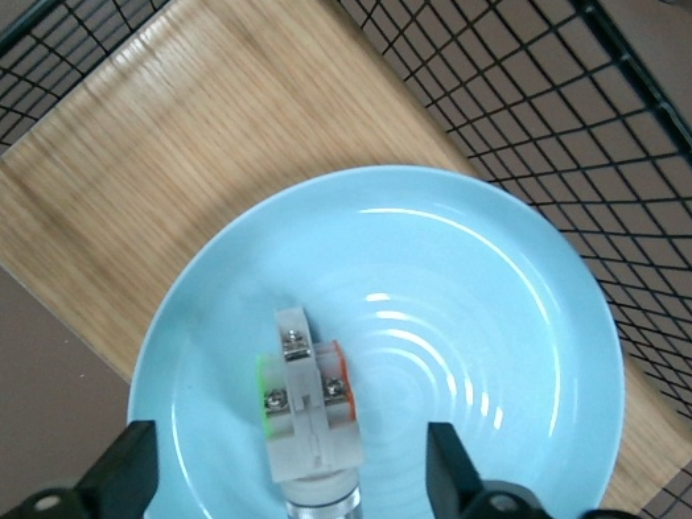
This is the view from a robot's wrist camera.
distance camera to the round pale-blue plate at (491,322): 20.6 centimetres
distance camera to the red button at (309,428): 16.3 centimetres
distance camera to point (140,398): 17.2 centimetres
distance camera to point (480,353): 20.7 centimetres
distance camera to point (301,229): 18.5 centimetres
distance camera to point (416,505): 21.0 centimetres
